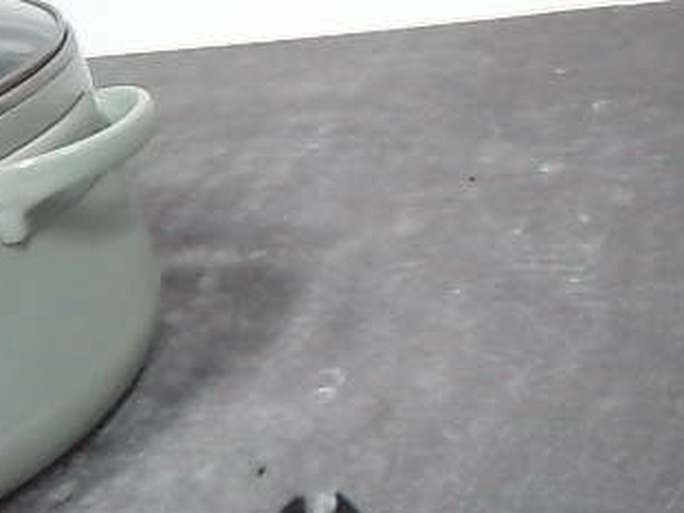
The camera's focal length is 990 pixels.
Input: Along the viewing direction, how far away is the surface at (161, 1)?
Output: Around 85.9 cm
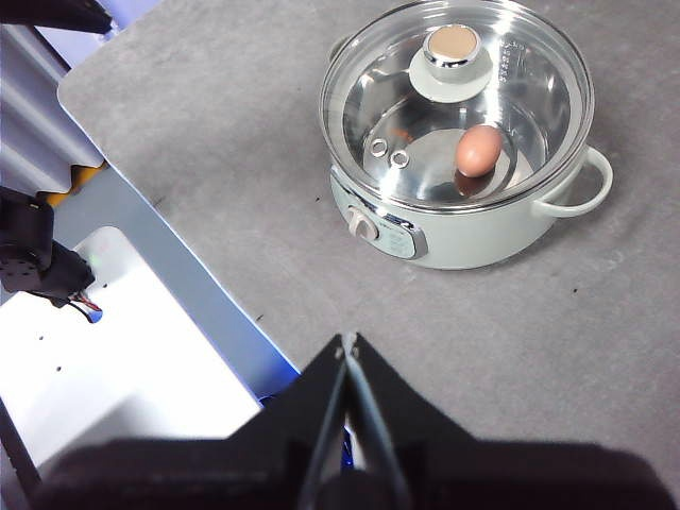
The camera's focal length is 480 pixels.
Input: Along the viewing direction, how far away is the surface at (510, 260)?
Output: Around 50.6 cm
